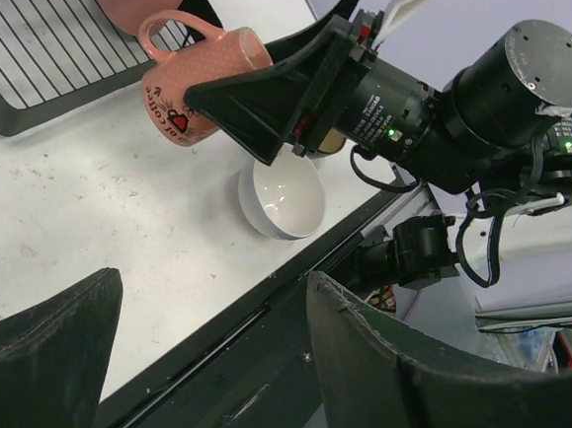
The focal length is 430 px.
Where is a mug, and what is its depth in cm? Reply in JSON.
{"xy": [231, 53], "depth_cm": 29.3}
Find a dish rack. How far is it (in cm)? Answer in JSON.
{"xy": [34, 51], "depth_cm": 42.2}
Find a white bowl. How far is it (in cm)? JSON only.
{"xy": [281, 188], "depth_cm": 54.6}
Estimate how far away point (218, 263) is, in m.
0.491
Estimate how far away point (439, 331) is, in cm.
72.9
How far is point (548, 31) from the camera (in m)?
0.227
